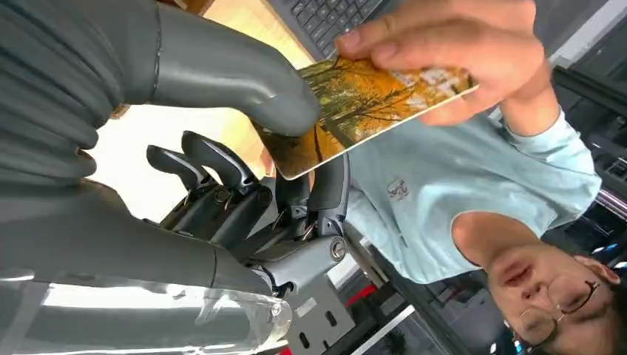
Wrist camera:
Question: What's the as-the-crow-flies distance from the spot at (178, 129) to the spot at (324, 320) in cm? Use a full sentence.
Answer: A string stretched from the spot at (178, 129) to the spot at (324, 320) would measure 73.3 cm.

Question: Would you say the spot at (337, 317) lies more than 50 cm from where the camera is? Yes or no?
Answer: yes

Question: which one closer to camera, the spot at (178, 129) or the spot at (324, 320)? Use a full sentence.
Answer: Of the spot at (178, 129) and the spot at (324, 320), the lower depth value goes to the spot at (178, 129).

